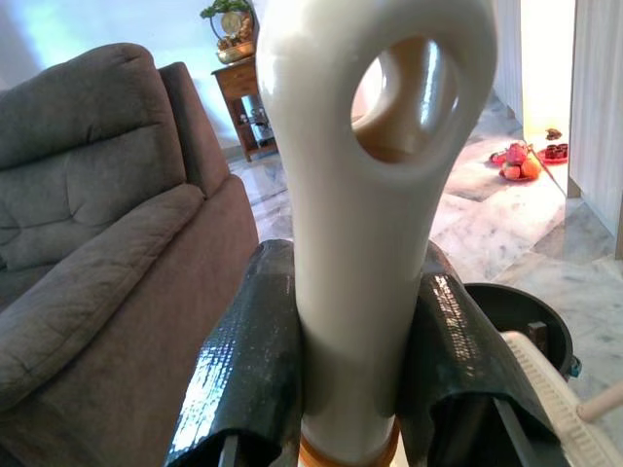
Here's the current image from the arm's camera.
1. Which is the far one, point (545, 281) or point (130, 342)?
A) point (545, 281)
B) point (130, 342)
A
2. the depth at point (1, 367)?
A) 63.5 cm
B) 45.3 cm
A
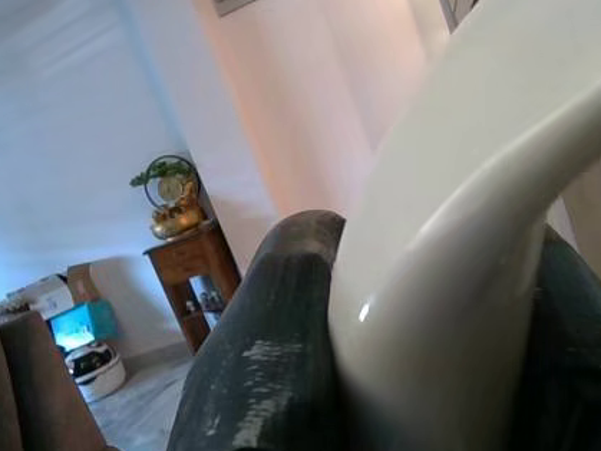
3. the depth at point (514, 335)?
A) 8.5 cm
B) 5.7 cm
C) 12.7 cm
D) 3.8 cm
B
